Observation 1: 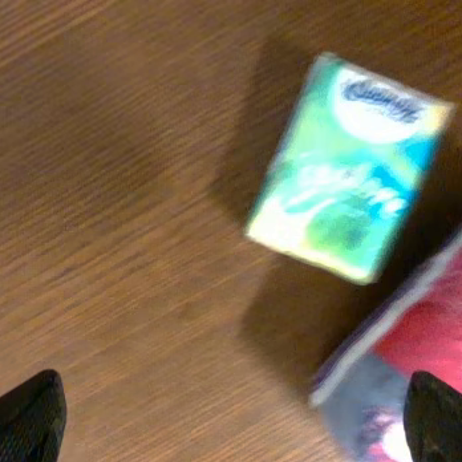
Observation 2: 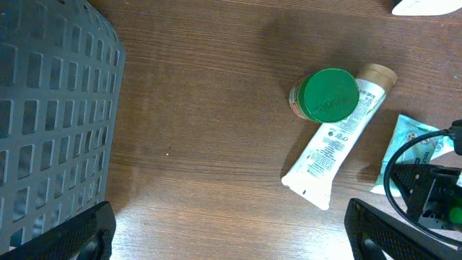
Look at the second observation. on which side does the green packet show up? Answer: right
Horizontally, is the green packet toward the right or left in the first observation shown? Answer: right
